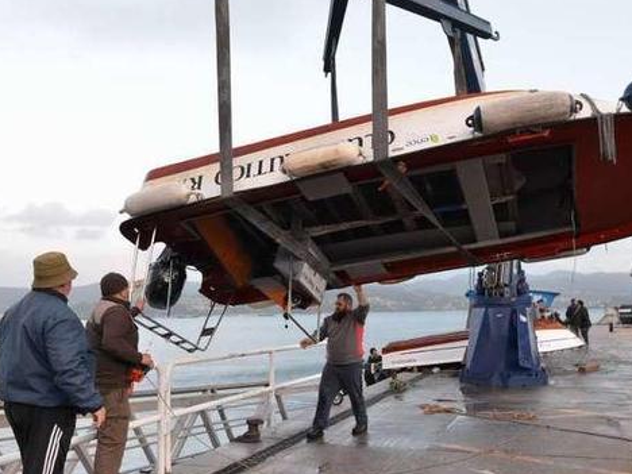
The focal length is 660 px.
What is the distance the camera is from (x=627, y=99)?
500 centimetres

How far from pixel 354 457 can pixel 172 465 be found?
5.86 feet

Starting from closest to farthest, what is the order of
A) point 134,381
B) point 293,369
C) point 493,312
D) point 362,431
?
point 134,381 → point 362,431 → point 493,312 → point 293,369

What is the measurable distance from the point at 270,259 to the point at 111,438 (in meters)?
3.21

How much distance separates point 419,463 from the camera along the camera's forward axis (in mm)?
6222

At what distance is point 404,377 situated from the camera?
1518 centimetres

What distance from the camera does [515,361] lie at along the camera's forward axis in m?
12.2

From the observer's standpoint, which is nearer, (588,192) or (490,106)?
(490,106)

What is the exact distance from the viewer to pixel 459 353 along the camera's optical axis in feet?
51.6

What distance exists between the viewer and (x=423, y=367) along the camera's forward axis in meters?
16.7

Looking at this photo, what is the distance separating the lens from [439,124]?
5318 millimetres

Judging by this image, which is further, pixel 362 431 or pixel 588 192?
pixel 362 431

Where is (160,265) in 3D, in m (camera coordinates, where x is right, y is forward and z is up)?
(-1.69, 7.42, -0.32)

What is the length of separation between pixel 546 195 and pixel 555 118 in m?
2.17

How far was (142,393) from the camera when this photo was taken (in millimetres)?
9405

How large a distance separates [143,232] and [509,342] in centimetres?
786

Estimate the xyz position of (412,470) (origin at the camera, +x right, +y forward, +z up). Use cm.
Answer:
(89, 598, -216)

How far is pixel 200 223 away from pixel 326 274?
1.52 m

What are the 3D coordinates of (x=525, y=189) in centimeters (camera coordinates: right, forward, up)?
(218, 676, 49)

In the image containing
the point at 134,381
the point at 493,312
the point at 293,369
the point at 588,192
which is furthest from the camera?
the point at 293,369

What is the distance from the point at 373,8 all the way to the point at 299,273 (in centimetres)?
309

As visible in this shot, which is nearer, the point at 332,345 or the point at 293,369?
the point at 332,345

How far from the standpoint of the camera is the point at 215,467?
20.3ft
